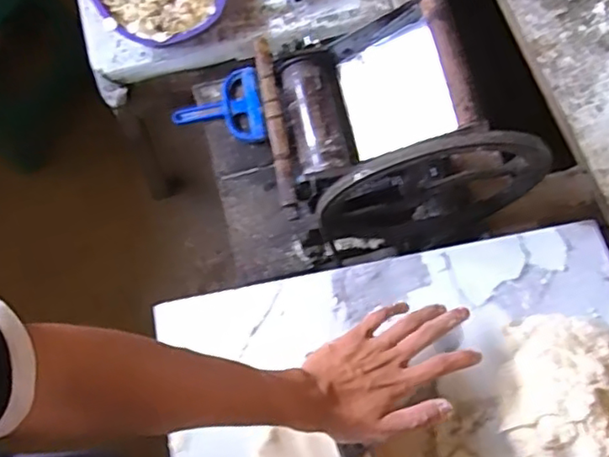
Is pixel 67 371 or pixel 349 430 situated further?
pixel 349 430

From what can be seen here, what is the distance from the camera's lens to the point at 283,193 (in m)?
0.69

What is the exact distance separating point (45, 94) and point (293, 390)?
4.356 feet

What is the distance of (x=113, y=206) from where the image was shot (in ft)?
5.45

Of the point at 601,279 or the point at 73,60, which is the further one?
the point at 73,60

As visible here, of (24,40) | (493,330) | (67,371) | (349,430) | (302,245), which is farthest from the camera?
(24,40)

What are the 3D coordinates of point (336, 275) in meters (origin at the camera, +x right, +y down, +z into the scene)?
(0.035, 0.051, 0.661)

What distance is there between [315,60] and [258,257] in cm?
31.0

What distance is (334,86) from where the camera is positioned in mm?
749

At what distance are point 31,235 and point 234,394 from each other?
145.5 centimetres

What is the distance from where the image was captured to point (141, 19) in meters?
0.98

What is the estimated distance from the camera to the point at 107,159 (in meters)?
1.62

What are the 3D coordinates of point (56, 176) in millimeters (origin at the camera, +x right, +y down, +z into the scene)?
(-697, -147, 1660)

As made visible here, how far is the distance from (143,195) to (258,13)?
71.8cm

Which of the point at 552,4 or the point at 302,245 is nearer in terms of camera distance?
the point at 302,245

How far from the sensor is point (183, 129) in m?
1.50

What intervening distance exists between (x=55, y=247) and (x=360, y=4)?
44.79 inches

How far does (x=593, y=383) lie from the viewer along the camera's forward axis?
568mm

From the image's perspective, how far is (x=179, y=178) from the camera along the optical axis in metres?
1.57

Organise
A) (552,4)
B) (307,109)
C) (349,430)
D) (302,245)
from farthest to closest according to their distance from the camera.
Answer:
(552,4) > (302,245) > (307,109) > (349,430)

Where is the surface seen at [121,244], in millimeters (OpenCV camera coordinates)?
(-517, 45, 1681)

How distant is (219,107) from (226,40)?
163 millimetres

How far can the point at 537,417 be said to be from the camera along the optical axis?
1.869 ft
